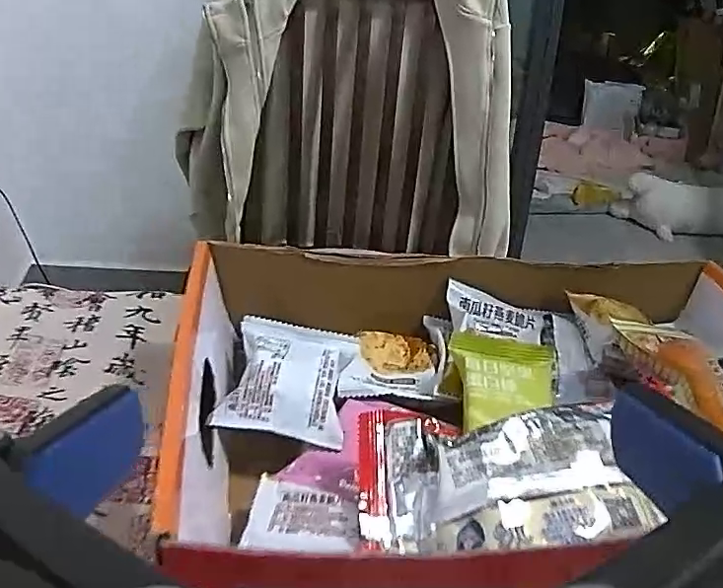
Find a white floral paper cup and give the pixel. Not in view.
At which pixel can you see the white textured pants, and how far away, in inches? Not in view.
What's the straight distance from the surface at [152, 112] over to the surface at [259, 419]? Approximately 56.9 in.
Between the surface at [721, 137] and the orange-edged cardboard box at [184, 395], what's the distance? Approximately 139.7 in.
